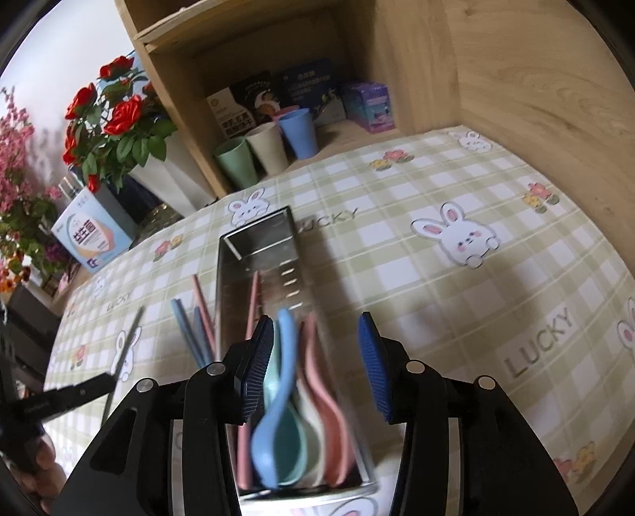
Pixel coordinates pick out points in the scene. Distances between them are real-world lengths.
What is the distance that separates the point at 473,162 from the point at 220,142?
1.713 ft

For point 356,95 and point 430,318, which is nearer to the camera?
point 430,318

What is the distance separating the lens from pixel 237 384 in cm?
7.2

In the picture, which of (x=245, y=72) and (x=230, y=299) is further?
(x=245, y=72)

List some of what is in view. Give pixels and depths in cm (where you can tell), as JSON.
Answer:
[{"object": "checked bunny tablecloth", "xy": [456, 301], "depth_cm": 18.7}, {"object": "metal utensil tray", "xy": [254, 242], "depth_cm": 30.3}, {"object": "blue spoon", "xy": [277, 381], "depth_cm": 17.1}, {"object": "mint green spoon", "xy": [293, 456], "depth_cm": 13.1}, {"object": "wooden shelf", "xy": [417, 59]}, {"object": "pink chopstick", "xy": [201, 301], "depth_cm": 28.1}]

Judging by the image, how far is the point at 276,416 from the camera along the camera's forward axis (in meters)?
0.146

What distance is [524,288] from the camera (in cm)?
16.6

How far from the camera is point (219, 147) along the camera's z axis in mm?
446

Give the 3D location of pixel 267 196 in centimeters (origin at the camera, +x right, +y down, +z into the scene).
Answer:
(-7.7, -11.5, 40.2)

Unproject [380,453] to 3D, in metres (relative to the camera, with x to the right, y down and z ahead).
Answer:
(0.047, 0.134, 0.130)

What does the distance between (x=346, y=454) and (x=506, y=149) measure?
0.501 m

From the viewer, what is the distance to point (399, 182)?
32.0 centimetres

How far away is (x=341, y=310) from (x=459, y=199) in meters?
0.207

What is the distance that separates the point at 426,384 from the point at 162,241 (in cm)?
52.2

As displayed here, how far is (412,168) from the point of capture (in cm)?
33.5

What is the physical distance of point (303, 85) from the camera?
0.543 m

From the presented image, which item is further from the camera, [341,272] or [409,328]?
[341,272]

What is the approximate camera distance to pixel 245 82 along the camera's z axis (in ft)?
1.503
